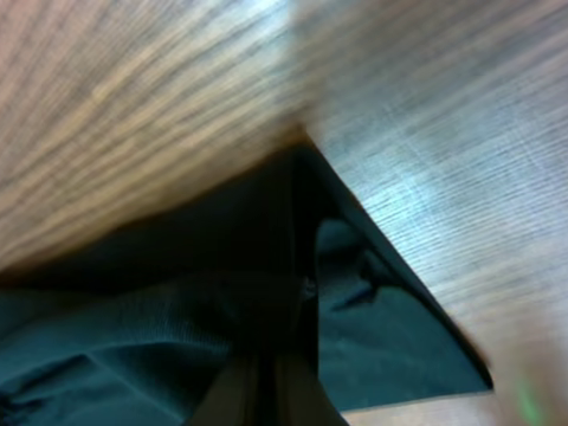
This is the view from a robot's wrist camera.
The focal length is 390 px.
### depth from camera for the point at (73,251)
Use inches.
Maybe 9.0 in.

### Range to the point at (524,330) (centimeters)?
The point at (524,330) sits about 20.6 cm away.

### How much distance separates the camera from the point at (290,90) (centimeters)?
14.6 cm.

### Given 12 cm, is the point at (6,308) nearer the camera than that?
Nope.

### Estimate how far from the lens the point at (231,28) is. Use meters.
Around 0.136 m.

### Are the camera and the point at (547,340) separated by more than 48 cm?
Nope.

